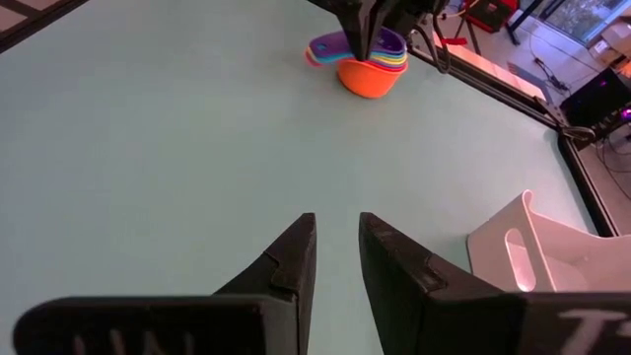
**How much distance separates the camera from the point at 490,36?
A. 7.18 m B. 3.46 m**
B. 3.46 m

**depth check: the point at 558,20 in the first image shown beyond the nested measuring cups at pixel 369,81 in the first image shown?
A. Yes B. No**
A. Yes

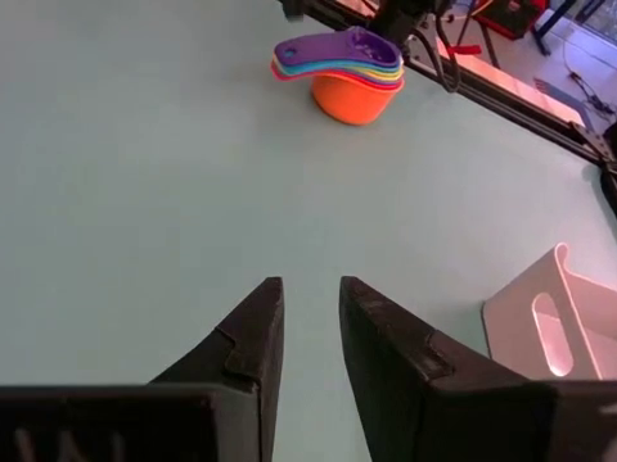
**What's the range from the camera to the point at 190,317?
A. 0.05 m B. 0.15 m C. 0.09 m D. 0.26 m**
D. 0.26 m

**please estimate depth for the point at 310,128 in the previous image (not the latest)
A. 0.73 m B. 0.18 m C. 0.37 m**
C. 0.37 m

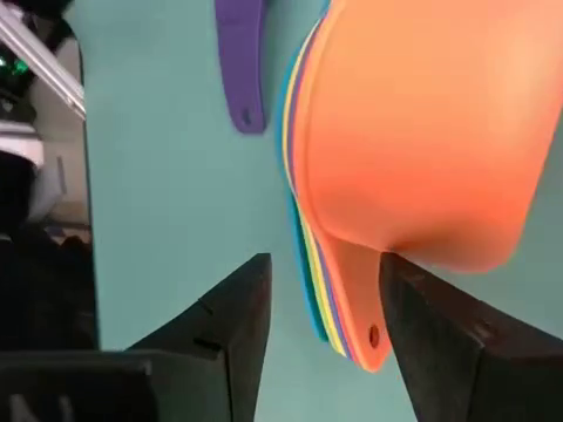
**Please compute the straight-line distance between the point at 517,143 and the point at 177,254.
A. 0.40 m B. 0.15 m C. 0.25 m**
C. 0.25 m

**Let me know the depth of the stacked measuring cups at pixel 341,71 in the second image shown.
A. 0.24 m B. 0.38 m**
B. 0.38 m

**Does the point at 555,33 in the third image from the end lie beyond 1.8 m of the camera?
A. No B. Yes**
B. Yes

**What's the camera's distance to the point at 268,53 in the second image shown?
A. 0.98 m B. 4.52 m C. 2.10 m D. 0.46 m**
D. 0.46 m

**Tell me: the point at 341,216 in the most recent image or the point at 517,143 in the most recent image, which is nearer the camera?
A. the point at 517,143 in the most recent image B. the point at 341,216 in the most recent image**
A. the point at 517,143 in the most recent image

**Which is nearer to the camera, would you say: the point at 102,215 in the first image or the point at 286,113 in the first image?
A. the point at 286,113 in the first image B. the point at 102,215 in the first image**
B. the point at 102,215 in the first image

